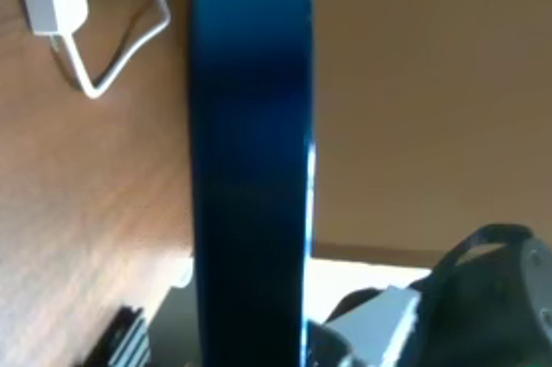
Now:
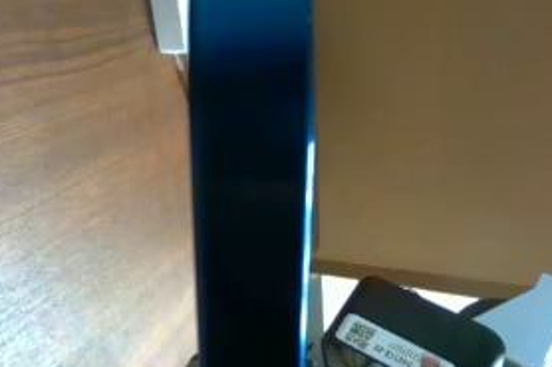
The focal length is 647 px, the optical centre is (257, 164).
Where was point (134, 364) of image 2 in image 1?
[21, 346]
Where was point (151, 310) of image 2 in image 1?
[37, 292]
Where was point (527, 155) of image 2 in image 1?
[400, 127]
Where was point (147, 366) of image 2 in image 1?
[36, 348]
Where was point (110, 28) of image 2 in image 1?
out of view
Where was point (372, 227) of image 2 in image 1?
hidden
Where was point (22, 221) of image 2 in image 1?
out of view
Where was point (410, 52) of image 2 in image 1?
hidden
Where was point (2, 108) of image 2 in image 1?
out of view
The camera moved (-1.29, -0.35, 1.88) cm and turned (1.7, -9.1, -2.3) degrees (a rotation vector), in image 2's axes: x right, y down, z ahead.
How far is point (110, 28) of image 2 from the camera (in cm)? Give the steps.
In image 1: out of view, so can't triangulate
Depth ≈ 44.7 cm
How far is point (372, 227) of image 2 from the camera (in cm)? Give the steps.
In image 1: hidden, so can't triangulate
Depth ≈ 98.0 cm
